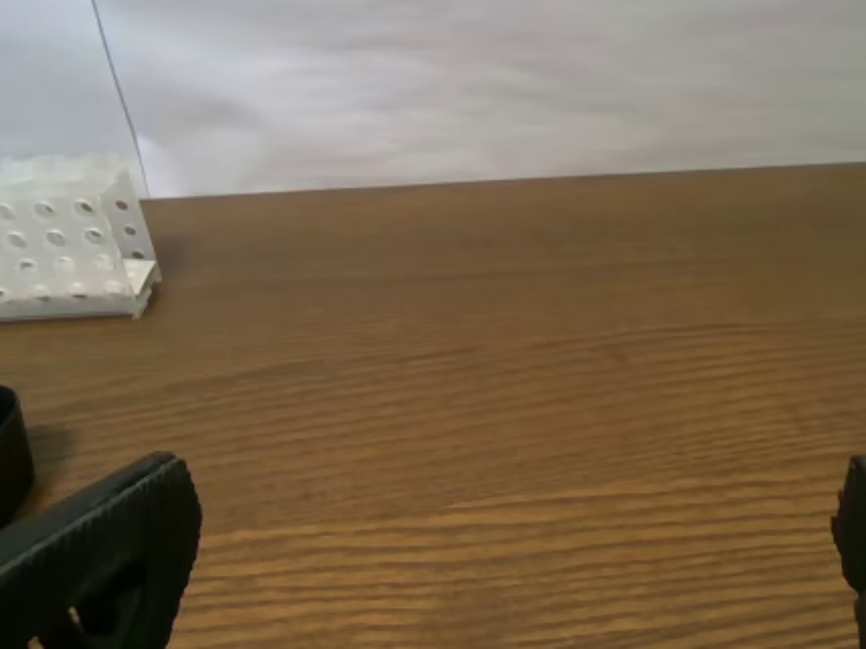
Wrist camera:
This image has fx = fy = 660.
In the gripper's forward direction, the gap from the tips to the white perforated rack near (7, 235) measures 26.5cm.
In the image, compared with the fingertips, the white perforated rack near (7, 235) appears higher.
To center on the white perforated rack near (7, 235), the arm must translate left.
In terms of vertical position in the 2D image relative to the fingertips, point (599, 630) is further down.
